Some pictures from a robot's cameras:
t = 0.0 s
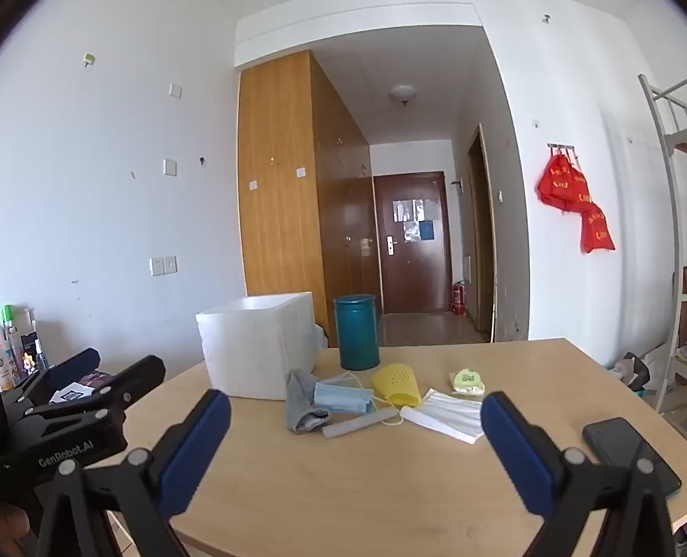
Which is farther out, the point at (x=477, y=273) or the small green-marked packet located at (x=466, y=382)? The point at (x=477, y=273).
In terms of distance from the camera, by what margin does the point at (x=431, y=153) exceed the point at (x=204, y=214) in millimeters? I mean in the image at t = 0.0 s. ~2354 millimetres.
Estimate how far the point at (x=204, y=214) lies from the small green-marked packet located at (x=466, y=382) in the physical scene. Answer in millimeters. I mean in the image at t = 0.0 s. ~1699 millimetres.
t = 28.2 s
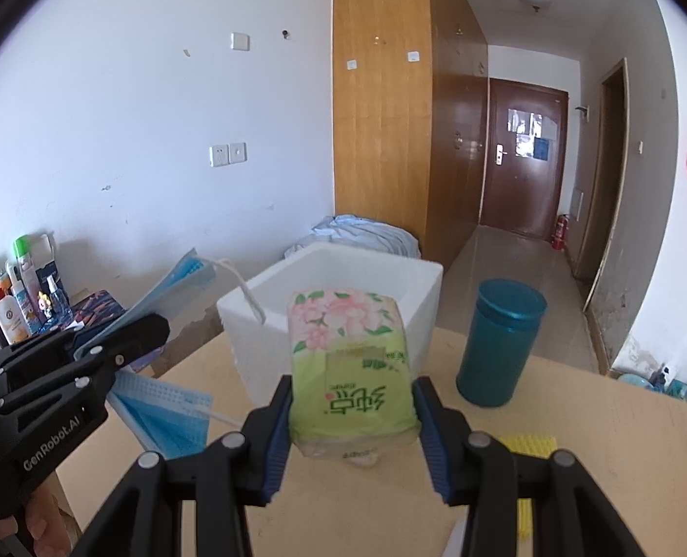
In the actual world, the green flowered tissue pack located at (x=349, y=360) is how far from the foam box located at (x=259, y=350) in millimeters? ~174 millimetres.
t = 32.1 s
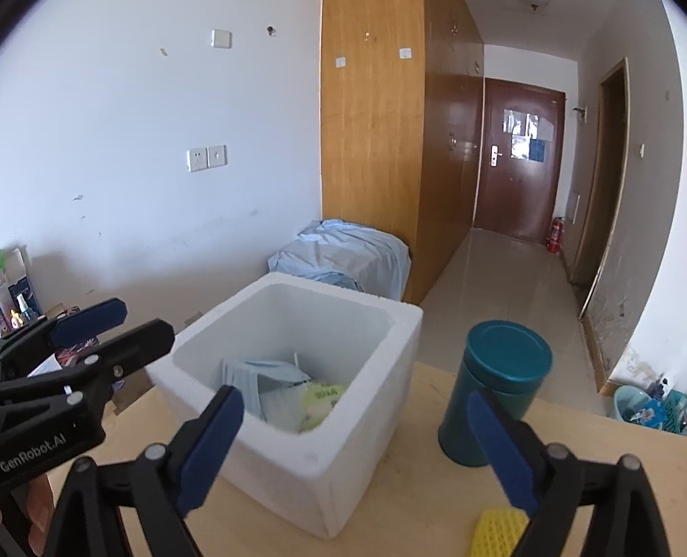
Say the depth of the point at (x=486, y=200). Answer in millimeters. ~3447 millimetres.
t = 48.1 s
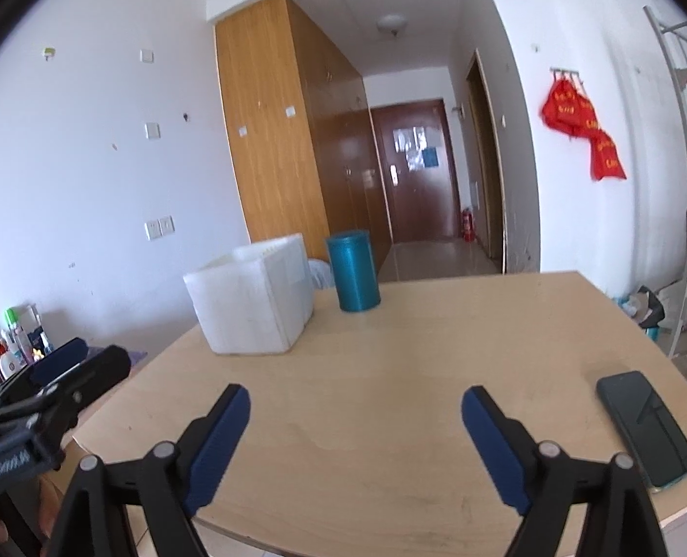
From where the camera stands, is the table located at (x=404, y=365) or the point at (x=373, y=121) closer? The table located at (x=404, y=365).
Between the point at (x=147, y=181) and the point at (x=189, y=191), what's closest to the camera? The point at (x=147, y=181).
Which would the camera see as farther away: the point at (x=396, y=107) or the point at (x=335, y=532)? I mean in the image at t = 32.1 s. The point at (x=396, y=107).
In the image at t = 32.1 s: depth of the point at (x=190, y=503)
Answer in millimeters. ~57 millimetres.
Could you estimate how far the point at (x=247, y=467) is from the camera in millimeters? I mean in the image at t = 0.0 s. ~296 millimetres.
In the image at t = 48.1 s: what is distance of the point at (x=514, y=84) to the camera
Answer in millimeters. ~1265 millimetres.
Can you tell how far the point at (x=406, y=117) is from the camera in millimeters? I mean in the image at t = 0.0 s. ~3207 millimetres.
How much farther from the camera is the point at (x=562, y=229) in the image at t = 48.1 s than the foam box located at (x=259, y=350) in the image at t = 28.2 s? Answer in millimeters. 1107 millimetres.
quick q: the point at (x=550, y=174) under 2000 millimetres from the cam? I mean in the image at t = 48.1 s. Yes.
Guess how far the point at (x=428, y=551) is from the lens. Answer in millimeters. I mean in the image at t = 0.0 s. ~159 millimetres.
